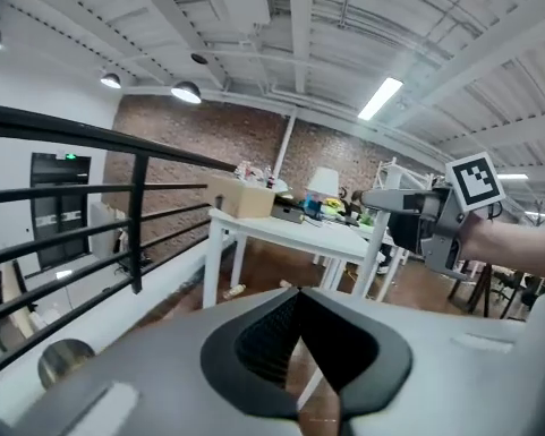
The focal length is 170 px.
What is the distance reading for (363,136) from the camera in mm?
3159

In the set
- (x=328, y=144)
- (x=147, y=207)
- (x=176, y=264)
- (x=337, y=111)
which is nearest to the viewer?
(x=176, y=264)

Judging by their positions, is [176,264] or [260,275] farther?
[260,275]

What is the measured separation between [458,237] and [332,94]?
3.867 meters

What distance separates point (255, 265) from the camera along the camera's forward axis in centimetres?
189.8

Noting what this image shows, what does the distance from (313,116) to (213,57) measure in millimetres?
2426

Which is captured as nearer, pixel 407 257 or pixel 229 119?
pixel 407 257

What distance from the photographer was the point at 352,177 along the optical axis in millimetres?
3387

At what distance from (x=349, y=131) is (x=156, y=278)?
3.963 meters

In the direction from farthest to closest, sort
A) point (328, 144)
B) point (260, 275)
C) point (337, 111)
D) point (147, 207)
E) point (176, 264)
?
point (147, 207), point (328, 144), point (337, 111), point (260, 275), point (176, 264)

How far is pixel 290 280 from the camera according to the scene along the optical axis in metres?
1.751

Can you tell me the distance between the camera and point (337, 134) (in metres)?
3.278

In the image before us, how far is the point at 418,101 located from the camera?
1564 mm

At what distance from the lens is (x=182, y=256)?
1.438 m

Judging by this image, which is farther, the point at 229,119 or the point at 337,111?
the point at 229,119

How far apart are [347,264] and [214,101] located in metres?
4.489

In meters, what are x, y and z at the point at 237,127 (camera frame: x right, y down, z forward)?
(-0.842, -2.034, 3.597)

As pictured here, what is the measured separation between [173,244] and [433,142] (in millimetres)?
7099

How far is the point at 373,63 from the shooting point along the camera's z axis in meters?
1.620

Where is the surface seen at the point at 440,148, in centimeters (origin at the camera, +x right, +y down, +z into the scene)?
(392.8, -161.8, 270.6)

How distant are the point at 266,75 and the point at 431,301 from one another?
4568 millimetres

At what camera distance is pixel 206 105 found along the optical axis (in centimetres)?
361.2

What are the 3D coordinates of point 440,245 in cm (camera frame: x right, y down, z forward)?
(21.1, 3.9, 15.7)
